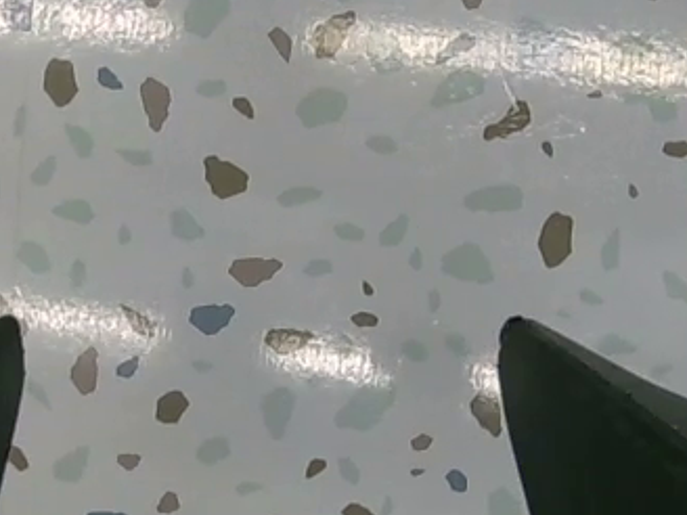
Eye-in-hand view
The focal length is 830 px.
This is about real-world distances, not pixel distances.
d(the point at (486, 262), the point at (277, 202)) = 8.3 cm
dist the point at (422, 204) to the point at (149, 495) = 16.5 cm
depth reading for the point at (486, 262) = 31.8 cm
dist the point at (91, 141) to the point at (76, 294) = 6.3 cm
